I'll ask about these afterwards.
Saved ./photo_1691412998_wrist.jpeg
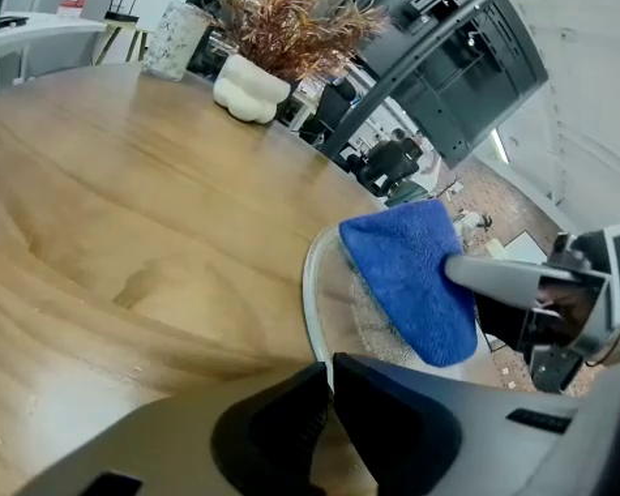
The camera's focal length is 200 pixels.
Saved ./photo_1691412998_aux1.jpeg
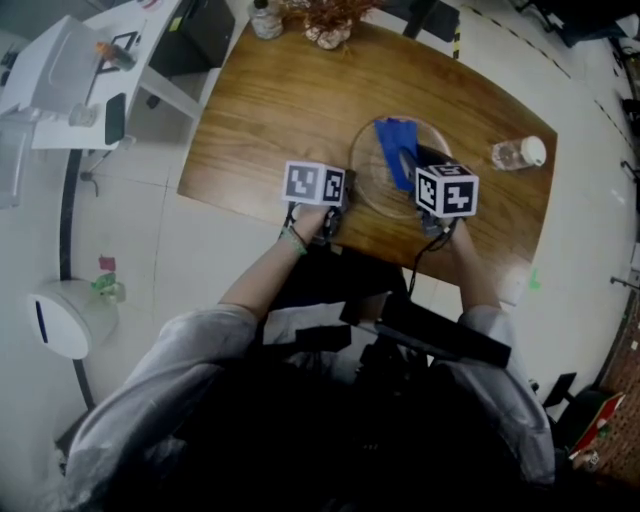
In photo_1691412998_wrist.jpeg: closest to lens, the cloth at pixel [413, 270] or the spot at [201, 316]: The spot at [201, 316].
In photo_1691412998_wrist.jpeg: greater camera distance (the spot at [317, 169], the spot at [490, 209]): The spot at [490, 209].
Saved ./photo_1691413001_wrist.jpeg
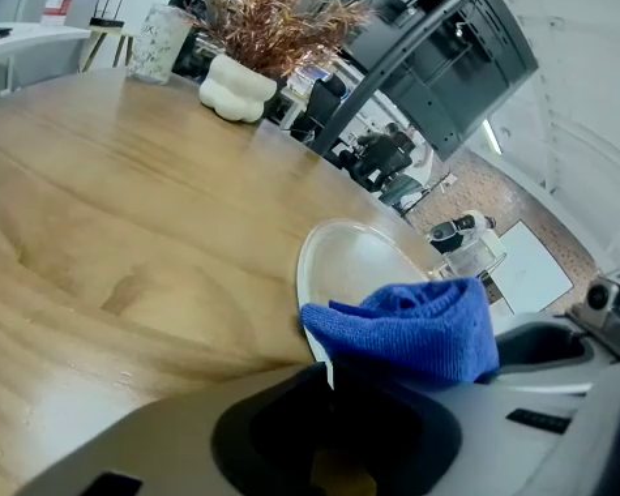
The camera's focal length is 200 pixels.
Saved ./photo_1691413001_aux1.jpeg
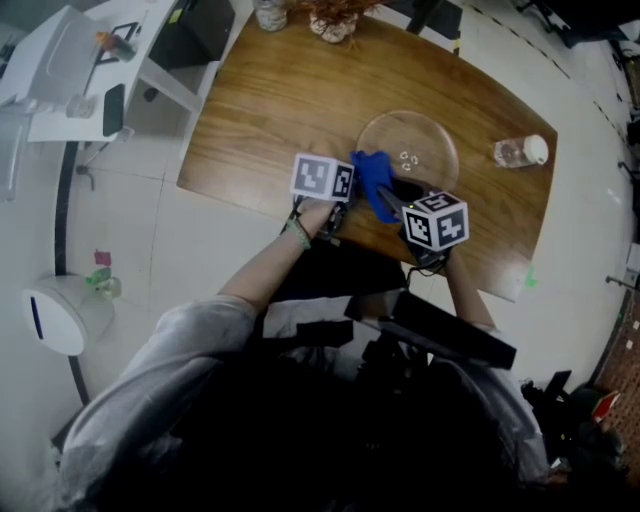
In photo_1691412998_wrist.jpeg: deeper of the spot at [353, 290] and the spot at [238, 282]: The spot at [353, 290].
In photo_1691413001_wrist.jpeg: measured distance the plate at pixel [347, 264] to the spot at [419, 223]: 182.6 in.
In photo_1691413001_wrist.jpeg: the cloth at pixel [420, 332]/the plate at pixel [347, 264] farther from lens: The plate.
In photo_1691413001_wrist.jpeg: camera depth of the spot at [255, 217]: 6.5 in.
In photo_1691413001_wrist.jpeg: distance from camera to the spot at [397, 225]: 17.5 in.
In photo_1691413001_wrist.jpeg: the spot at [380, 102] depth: 105.6 in.
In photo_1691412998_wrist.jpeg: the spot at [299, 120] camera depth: 74.6 in.
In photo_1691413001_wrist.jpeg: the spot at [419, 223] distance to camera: 160.7 in.
